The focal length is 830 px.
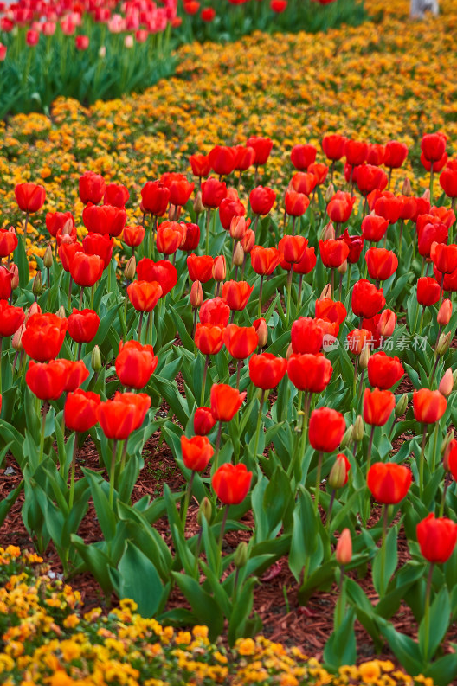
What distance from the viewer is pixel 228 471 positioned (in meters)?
2.35

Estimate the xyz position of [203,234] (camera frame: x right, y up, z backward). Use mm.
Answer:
(-151, 666, -5097)

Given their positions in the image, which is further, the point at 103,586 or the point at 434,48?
the point at 434,48

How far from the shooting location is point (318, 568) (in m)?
2.62

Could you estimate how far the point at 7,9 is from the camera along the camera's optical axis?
10145 mm

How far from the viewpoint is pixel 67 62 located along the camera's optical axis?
961 cm

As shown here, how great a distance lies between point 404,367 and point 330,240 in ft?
2.38

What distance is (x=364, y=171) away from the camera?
4.61m

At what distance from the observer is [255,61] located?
456 inches

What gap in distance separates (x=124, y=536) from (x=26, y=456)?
0.61 metres

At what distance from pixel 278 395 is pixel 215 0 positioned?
11547 millimetres

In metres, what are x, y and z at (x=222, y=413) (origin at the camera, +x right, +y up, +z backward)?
(-0.02, -0.22, -2.64)

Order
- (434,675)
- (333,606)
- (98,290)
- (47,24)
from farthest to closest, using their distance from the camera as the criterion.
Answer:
1. (47,24)
2. (98,290)
3. (333,606)
4. (434,675)

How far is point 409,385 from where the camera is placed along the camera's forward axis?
169 inches

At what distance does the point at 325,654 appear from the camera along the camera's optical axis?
95.4 inches

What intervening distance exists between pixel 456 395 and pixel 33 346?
5.84ft

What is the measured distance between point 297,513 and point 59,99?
7.68m

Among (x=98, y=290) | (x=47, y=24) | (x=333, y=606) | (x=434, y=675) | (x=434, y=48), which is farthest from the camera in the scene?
(x=434, y=48)

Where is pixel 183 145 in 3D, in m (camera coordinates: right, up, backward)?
(-0.41, 1.83, -7.73)

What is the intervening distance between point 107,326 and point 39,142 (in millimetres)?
4399

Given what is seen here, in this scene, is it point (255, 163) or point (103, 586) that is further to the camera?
point (255, 163)

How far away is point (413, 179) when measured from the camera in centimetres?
732

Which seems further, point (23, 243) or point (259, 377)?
point (23, 243)
